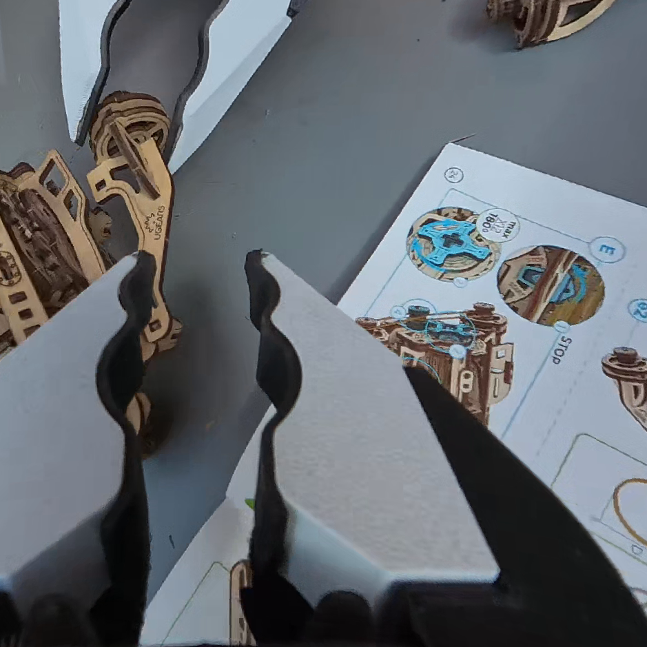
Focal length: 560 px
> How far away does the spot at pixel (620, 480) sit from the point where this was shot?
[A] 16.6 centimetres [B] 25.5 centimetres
[A]
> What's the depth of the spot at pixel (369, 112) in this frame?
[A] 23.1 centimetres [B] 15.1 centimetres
[A]
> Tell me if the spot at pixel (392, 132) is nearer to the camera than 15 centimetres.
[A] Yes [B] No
[B]
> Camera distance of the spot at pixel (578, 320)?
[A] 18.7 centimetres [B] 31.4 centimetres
[A]
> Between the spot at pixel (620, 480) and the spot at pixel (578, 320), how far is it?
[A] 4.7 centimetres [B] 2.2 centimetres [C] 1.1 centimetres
[A]
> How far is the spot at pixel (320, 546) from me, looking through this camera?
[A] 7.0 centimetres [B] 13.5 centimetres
[A]
